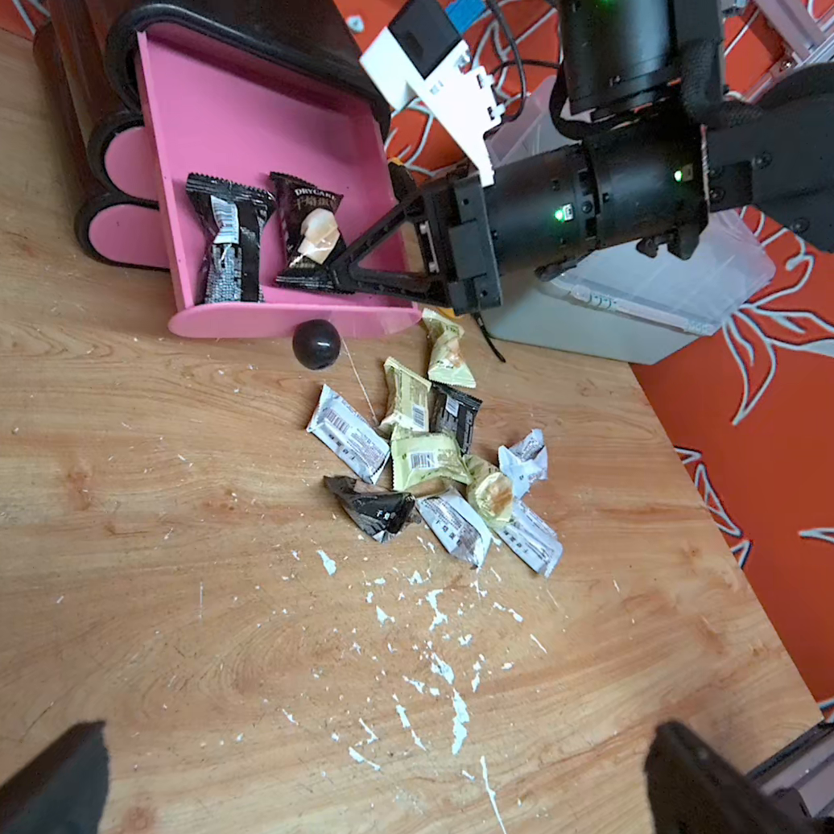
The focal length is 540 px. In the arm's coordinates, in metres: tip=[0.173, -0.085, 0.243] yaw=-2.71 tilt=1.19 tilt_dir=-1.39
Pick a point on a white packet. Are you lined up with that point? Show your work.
White packet: at (343, 430)
Spot straight below the gripper: (115, 831)
Offset right in the picture ≈ 0.105 m
Offset up in the picture ≈ 0.251 m
Picture right, in the arm's axes = (cos(yaw), sin(yaw)) = (cos(-2.71), sin(-2.71)) = (-0.908, -0.418)
Picture up, in the arm's axes = (-sin(yaw), cos(yaw)) = (0.418, -0.908)
Move = offset right × picture right + offset up × picture up = 0.105 × (-0.908, -0.418) + 0.251 × (0.418, -0.908) = (0.010, -0.272) m
Target = tip + move = (0.173, -0.085) + (0.010, -0.272) = (0.183, -0.357) m
Distance to move = √(0.010² + (-0.272)²) = 0.272 m
Lined up (within 0.02 m)? 0.272 ≥ 0.02, so no
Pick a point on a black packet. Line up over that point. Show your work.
Black packet: at (236, 208)
Spot straight below the gripper: (115, 831)
Offset right in the picture ≈ -0.031 m, ignoring height (the point only appears right of the landing spot because of the viewpoint)
Offset up in the picture ≈ 0.267 m
Picture right, in the arm's axes = (cos(yaw), sin(yaw)) = (cos(-2.71), sin(-2.71)) = (-0.908, -0.418)
Picture up, in the arm's axes = (-sin(yaw), cos(yaw)) = (0.418, -0.908)
Move = offset right × picture right + offset up × picture up = -0.031 × (-0.908, -0.418) + 0.267 × (0.418, -0.908) = (0.140, -0.229) m
Target = tip + move = (0.173, -0.085) + (0.140, -0.229) = (0.313, -0.314) m
Distance to move = √(0.140² + (-0.229)²) = 0.268 m
Lined up before moving (within 0.02 m)? 0.268 ≥ 0.02, so no
